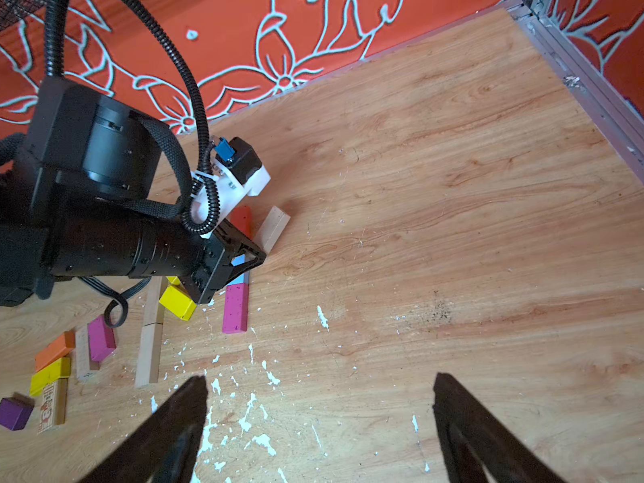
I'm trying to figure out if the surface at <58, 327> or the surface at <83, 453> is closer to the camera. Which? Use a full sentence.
Of the surface at <58, 327> and the surface at <83, 453>, the lower depth value goes to the surface at <83, 453>.

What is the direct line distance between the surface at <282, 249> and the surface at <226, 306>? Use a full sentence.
From the surface at <282, 249> to the surface at <226, 306> it is 10.8cm.

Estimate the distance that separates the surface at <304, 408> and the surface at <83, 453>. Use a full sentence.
A straight line from the surface at <304, 408> to the surface at <83, 453> would be 32.4cm long.

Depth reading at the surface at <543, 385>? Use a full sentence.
The distance from the camera to the surface at <543, 385> is 25.9cm.

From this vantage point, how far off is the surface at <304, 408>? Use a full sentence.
From where the picture was taken, the surface at <304, 408> is about 31.3cm away.

